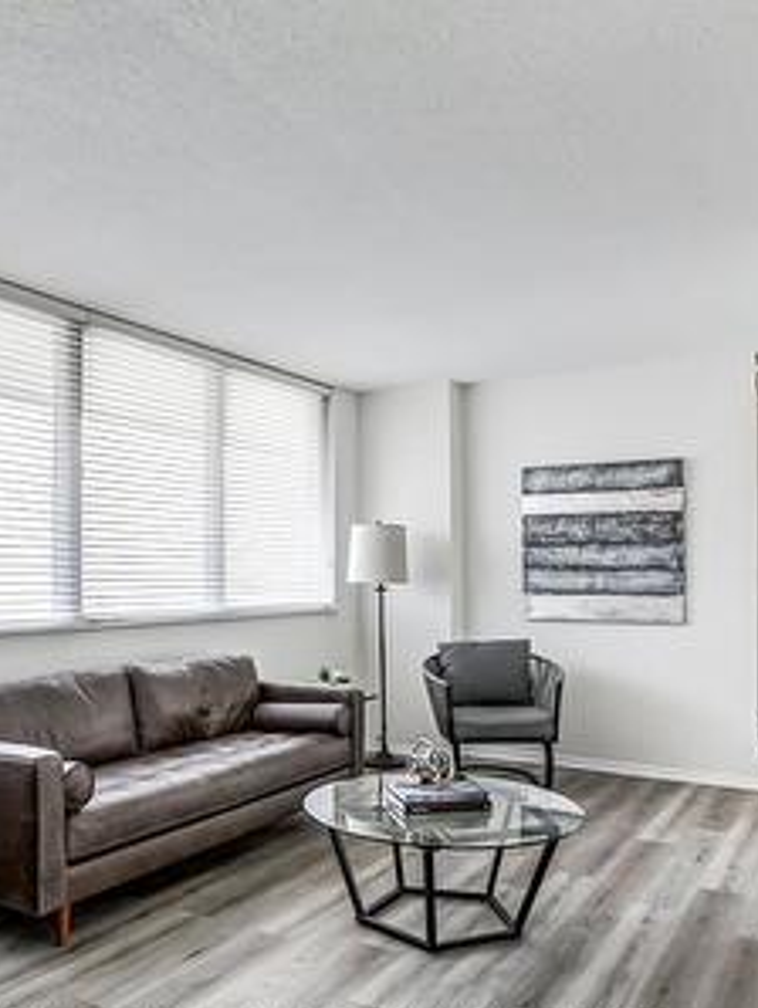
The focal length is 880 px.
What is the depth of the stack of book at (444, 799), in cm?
295.3
